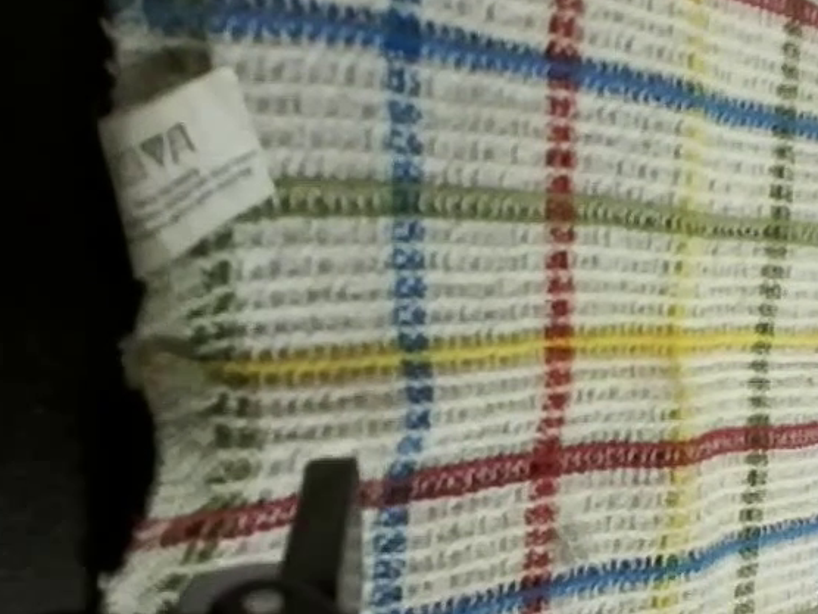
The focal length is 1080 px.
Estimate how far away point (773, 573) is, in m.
0.30
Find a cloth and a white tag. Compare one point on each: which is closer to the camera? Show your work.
Cloth: pixel (564, 301), depth ≈ 23.0 cm
White tag: pixel (186, 156), depth ≈ 16.4 cm
Depths: 16.4 < 23.0
Closer to the camera: white tag
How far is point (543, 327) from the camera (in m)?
0.23
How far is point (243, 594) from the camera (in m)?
0.12
